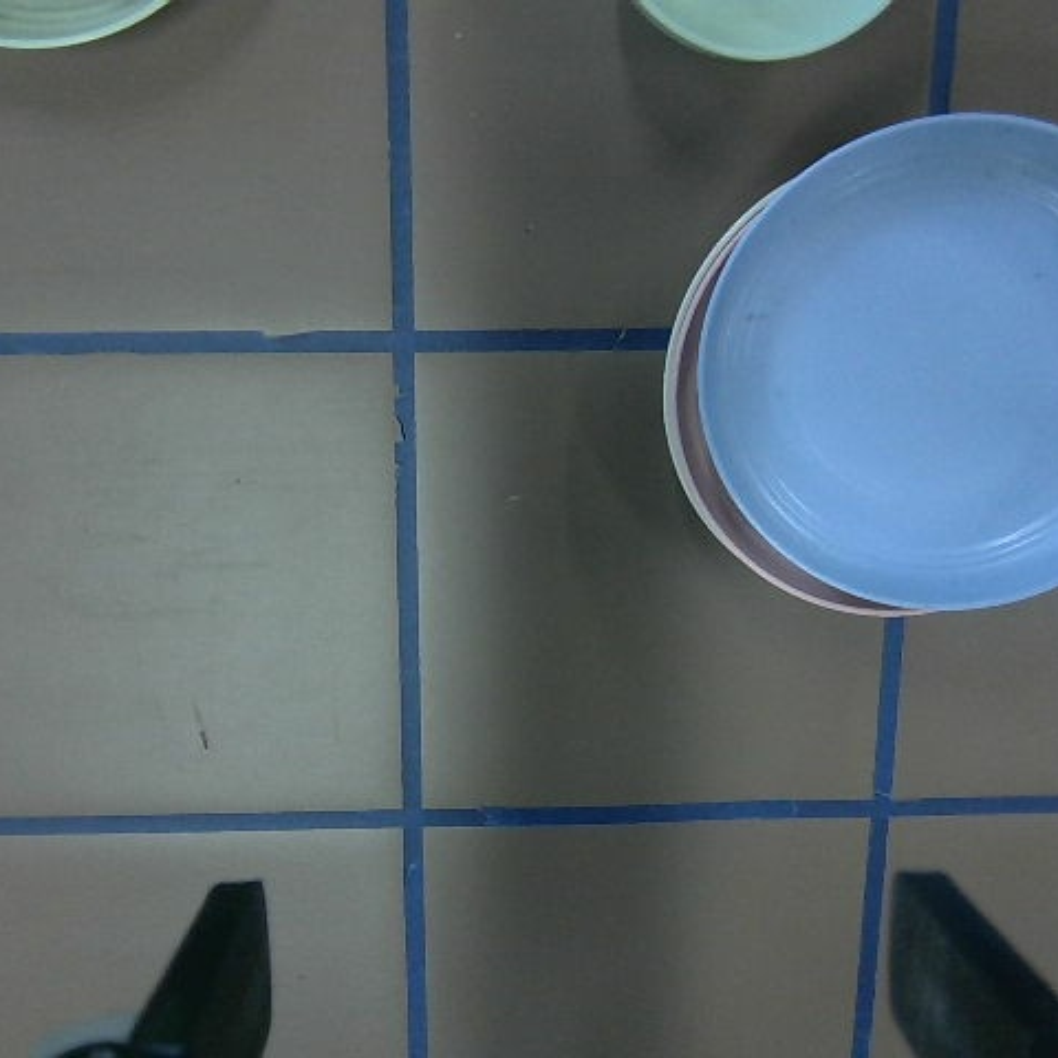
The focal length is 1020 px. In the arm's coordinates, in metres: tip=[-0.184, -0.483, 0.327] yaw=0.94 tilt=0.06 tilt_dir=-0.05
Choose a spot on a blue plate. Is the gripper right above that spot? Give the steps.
Blue plate: at (944, 362)
Spot straight below the gripper: (500, 538)
Gap right in the image: about 0.191 m
Gap up in the image: about 0.080 m
Image right, in the arm's axes = (cos(yaw), sin(yaw)) = (cos(0.94), sin(0.94)) = (0.590, 0.808)
Image up, in the arm's axes = (-sin(yaw), cos(yaw)) = (-0.808, 0.590)
Move = gap right * image right + gap up * image up = 0.191 * (0.590, 0.808) + 0.080 * (-0.808, 0.590) = (0.048, 0.202) m
New position = tip + move = (-0.184, -0.483) + (0.048, 0.202) = (-0.136, -0.281) m
Length of the move = sqrt(0.048^2 + 0.202^2) = 0.208 m
Lined up (within 0.02 m)? 0.208 >= 0.02, so no
